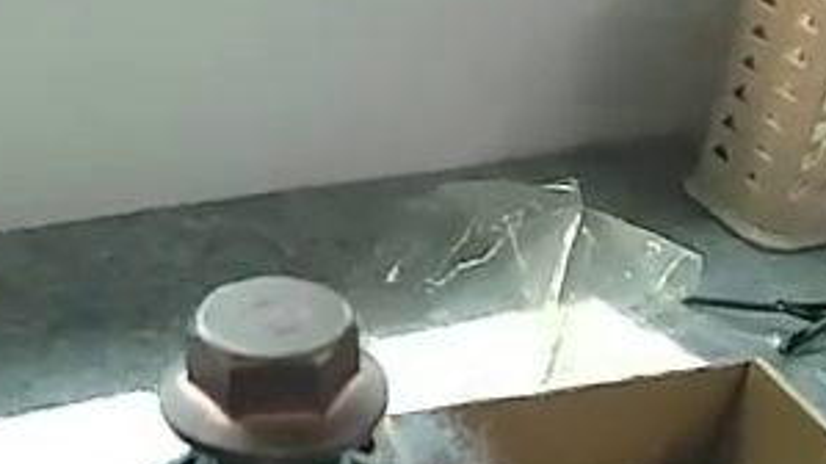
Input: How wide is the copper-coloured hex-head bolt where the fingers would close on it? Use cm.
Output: About 1.9 cm
